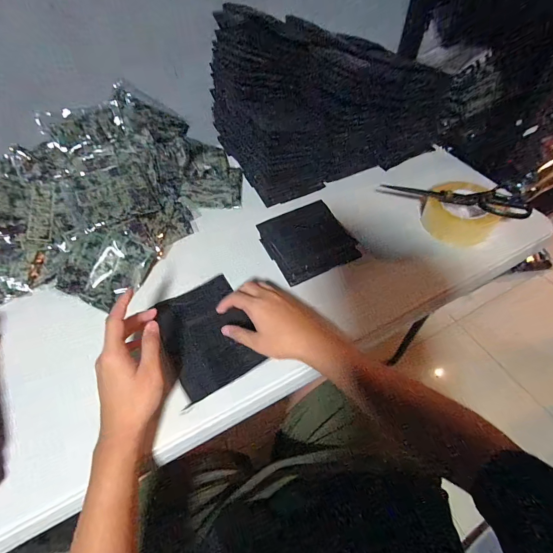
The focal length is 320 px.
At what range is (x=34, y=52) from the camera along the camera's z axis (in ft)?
1.794

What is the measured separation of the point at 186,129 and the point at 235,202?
229 millimetres

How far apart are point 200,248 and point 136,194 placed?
0.146 m

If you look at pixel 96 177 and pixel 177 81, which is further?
pixel 177 81

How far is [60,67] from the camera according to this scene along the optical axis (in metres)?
0.571

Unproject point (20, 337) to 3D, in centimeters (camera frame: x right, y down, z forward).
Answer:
(-38.9, 9.3, 48.9)

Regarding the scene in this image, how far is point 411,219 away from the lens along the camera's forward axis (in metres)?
0.641

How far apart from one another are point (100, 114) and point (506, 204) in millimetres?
777

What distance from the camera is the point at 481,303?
50.66 inches

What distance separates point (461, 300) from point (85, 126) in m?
1.365

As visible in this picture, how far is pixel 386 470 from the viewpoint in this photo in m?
0.437

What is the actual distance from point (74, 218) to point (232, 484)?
0.517m

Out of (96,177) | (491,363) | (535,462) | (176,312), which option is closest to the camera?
(535,462)

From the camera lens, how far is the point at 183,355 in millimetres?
461

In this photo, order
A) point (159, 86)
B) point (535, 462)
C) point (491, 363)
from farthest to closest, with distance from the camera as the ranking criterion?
point (491, 363)
point (159, 86)
point (535, 462)

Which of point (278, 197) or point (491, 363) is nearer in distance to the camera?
point (278, 197)

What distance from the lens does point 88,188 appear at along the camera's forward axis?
58.1 centimetres

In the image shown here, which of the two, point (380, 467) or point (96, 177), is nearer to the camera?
point (380, 467)

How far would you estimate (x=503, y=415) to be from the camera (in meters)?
1.244

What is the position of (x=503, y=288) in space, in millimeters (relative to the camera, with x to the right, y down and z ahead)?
(925, 51, 1322)

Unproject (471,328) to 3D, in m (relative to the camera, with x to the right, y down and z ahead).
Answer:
(0.785, 0.211, 1.300)

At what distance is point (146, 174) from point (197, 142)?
7.48 inches

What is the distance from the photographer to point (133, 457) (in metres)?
0.345
